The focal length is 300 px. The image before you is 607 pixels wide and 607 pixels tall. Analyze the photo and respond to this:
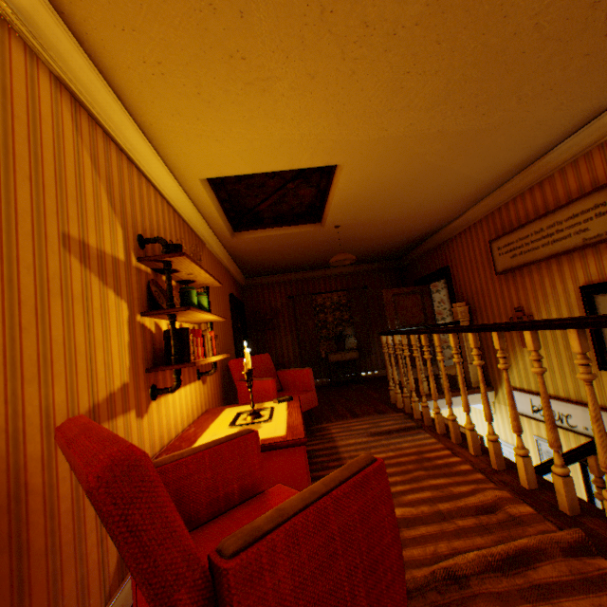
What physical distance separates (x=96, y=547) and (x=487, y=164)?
508cm

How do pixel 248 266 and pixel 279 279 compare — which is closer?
pixel 248 266

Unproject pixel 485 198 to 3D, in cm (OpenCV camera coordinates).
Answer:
(295, -170, 493)

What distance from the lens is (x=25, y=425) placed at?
47.8 inches

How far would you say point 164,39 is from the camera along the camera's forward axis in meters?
1.79

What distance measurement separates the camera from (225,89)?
220 centimetres

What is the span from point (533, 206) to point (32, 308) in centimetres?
539

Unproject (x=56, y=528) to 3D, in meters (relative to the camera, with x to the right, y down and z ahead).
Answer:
(-1.06, 0.96, 1.30)

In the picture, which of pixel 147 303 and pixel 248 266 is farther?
pixel 248 266

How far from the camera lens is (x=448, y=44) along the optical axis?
2076 mm

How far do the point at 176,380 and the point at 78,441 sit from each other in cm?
151

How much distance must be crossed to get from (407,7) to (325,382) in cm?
764

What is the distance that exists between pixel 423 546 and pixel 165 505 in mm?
1837

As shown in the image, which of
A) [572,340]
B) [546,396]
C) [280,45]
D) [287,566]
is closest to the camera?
[287,566]

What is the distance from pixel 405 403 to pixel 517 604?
333 centimetres

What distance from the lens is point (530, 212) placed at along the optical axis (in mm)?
4250

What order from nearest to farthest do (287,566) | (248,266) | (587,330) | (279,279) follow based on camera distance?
(287,566) < (587,330) < (248,266) < (279,279)

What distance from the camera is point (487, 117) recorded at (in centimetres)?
292

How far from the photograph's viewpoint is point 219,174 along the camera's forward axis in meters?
3.27

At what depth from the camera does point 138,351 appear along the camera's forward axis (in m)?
2.20

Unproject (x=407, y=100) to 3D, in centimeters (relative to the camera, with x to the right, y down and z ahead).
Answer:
(87, -171, 255)

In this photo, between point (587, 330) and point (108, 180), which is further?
point (587, 330)

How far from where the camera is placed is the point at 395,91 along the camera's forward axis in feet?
7.99
